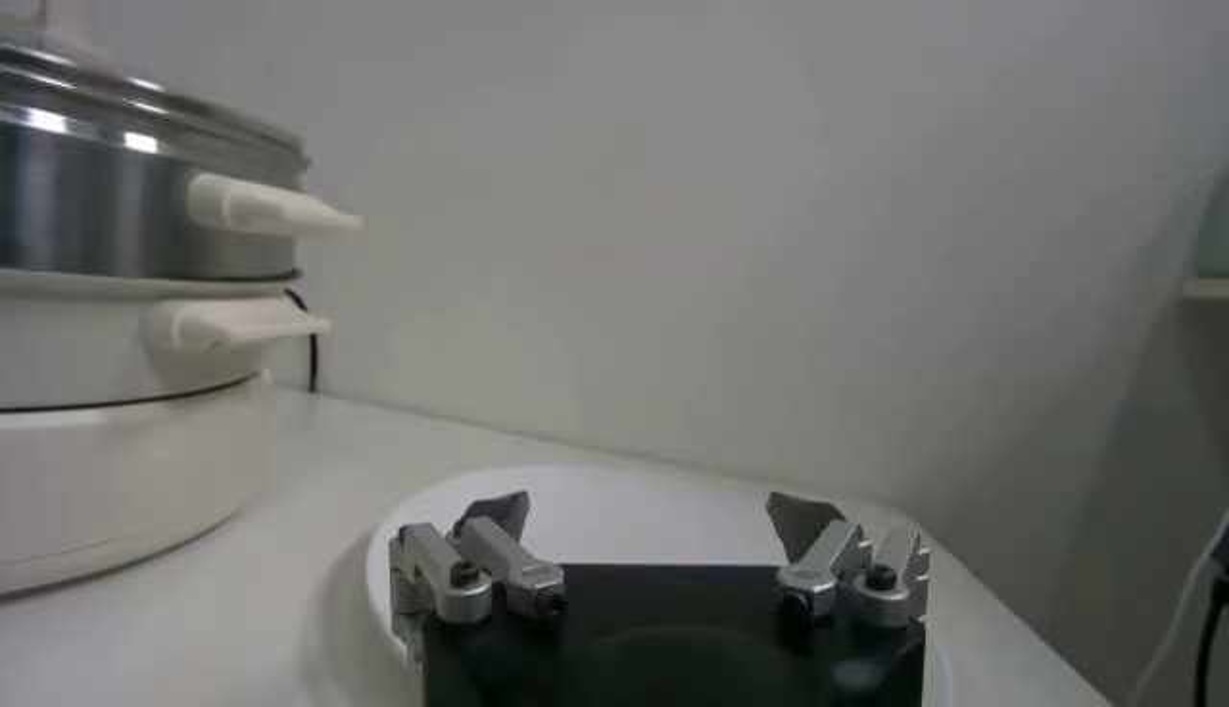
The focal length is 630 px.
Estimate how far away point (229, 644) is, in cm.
27.9
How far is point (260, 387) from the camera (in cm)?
38.4
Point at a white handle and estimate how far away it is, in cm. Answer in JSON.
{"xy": [233, 204], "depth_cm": 29.3}
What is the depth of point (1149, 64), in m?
0.59
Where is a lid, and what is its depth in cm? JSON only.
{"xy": [58, 79], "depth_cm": 24.2}
